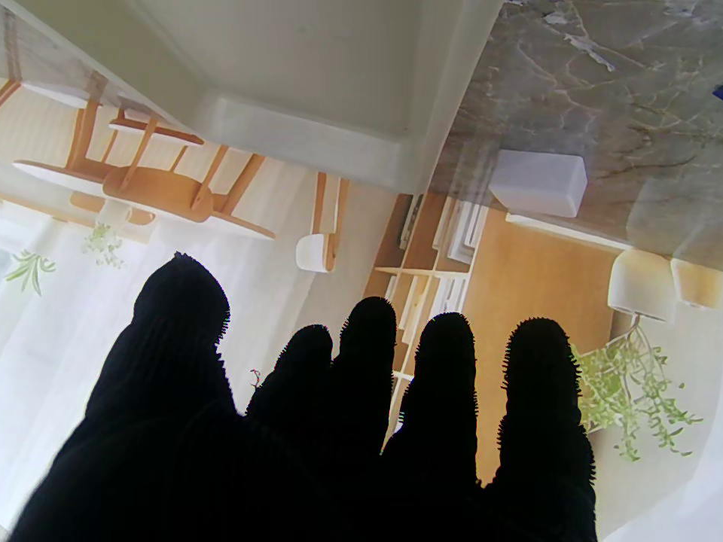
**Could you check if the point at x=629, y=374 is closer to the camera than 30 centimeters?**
No.

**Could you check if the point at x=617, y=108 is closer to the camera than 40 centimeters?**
Yes.

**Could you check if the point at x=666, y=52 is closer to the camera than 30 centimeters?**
Yes.

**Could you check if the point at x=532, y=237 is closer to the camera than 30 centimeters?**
No.

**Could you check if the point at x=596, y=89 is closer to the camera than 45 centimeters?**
Yes.

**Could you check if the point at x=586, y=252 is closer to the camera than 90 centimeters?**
Yes.

